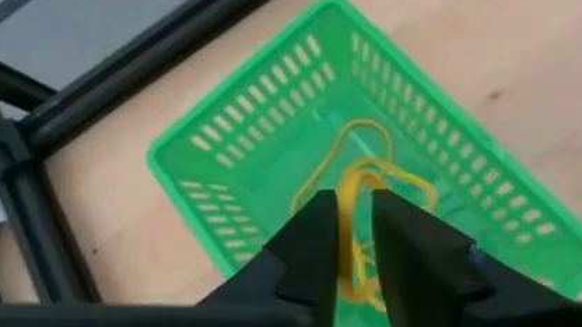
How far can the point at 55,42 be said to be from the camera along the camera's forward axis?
139.5cm

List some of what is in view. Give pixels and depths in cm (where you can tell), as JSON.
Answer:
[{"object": "green basket", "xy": [227, 141], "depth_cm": 22.3}, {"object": "yellow rubber band", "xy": [349, 211]}]

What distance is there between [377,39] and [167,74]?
0.143m

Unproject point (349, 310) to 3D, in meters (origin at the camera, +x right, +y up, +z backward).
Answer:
(0.028, -0.071, -0.221)

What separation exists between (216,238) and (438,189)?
0.109 metres

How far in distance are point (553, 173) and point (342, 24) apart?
0.396 ft

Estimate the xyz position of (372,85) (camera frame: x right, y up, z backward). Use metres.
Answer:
(0.041, 0.039, -0.223)

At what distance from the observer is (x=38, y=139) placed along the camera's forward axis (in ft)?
0.921

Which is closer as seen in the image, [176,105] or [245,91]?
[245,91]

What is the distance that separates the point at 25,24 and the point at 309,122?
1.523 metres

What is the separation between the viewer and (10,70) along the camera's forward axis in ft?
1.020

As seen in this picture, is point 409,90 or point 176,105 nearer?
point 409,90

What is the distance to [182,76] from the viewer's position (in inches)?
10.70

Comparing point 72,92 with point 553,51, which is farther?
point 72,92

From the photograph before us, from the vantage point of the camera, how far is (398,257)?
0.082 metres

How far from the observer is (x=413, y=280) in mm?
75

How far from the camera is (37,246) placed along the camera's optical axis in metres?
0.258

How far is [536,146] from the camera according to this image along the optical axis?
0.211 m
